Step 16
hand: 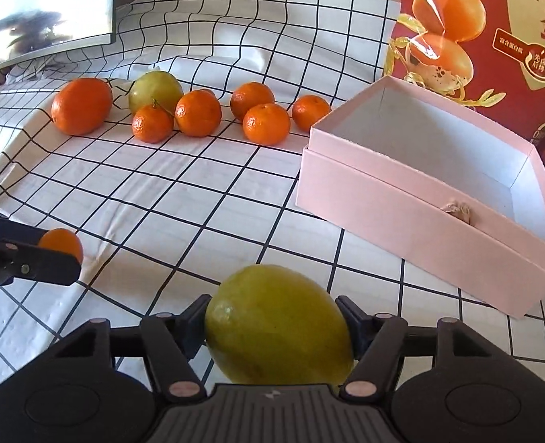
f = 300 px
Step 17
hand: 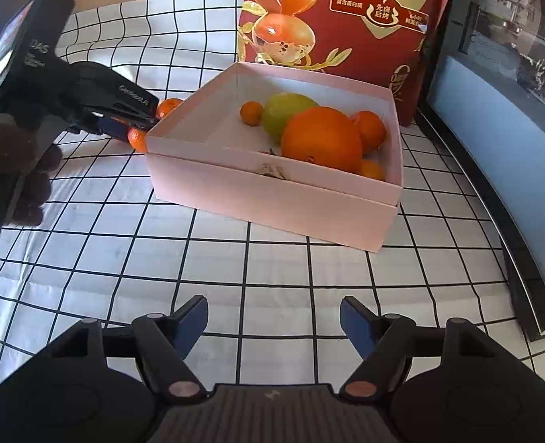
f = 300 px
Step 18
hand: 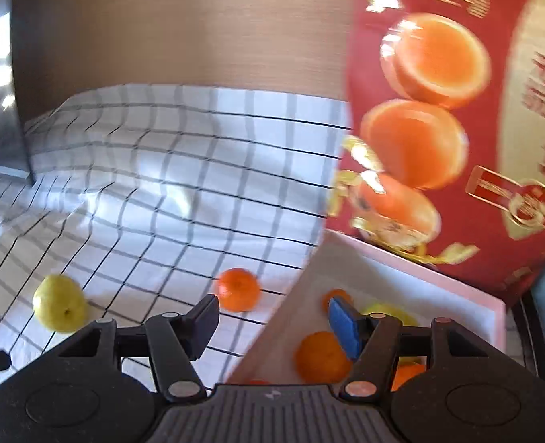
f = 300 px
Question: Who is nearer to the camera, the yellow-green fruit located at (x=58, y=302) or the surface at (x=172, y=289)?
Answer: The yellow-green fruit located at (x=58, y=302).

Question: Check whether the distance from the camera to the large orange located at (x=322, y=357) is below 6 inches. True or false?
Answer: False.

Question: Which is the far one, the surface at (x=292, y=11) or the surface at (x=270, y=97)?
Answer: The surface at (x=270, y=97).

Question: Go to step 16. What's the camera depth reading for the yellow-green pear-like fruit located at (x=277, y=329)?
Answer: 3.6 inches.

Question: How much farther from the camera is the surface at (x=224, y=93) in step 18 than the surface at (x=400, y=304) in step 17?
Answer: 5.1 inches.

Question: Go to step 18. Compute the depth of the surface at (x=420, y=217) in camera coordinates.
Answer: 9.6 inches.

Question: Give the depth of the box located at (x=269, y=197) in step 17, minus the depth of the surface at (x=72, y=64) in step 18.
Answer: -4.6 inches.

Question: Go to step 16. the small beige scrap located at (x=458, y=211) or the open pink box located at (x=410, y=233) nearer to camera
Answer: The small beige scrap.

